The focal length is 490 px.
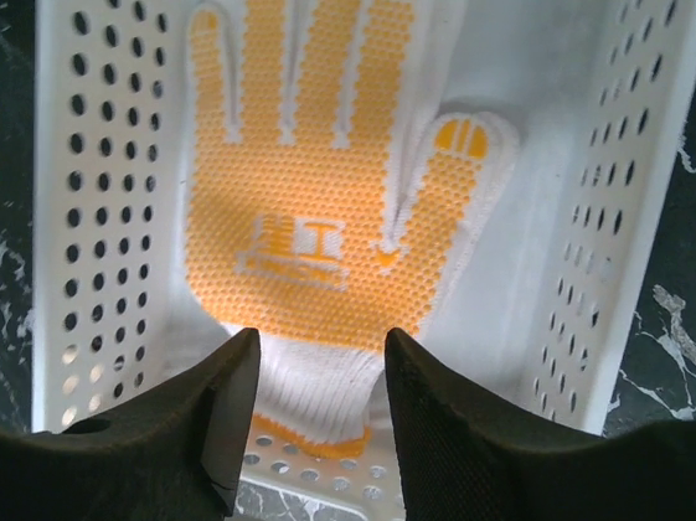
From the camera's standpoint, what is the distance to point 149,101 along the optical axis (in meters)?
0.223

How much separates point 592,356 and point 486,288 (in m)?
0.076

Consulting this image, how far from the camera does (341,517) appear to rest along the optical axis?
26.5 centimetres

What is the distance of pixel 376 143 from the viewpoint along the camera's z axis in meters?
0.213

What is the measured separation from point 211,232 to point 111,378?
0.088 m

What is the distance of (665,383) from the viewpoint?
0.219 meters

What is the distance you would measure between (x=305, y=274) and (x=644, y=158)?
0.456 ft

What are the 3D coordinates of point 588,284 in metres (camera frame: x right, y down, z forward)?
(0.083, 0.008, 0.169)

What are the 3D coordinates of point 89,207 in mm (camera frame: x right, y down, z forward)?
(-109, -22, 201)

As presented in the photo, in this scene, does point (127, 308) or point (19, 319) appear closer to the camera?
point (127, 308)

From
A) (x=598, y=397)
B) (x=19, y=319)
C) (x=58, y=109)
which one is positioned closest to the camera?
(x=598, y=397)

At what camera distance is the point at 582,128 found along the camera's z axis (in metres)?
0.206

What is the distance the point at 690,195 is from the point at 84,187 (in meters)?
0.252

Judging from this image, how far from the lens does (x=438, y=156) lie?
0.213 m

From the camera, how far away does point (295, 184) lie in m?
0.228

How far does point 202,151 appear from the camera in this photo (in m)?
0.237

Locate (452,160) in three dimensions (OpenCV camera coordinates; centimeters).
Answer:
(4.4, -4.3, 21.1)

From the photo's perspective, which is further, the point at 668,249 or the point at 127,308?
the point at 127,308

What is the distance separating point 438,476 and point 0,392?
0.338 m

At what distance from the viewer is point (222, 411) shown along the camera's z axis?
0.321 feet

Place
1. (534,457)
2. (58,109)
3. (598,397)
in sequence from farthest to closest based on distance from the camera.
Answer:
(58,109) > (598,397) > (534,457)

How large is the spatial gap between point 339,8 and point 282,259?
0.112 meters
